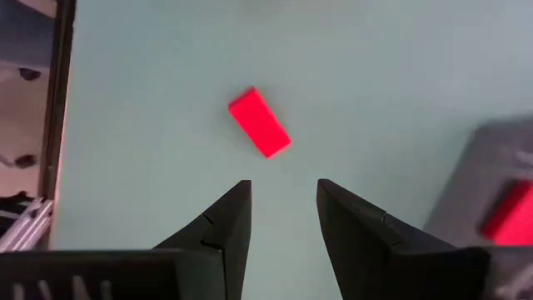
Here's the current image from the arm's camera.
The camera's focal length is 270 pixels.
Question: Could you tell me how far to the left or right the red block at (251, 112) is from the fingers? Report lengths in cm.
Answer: 2.3 cm to the left

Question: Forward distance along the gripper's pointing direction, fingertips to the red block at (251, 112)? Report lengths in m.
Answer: 0.135 m

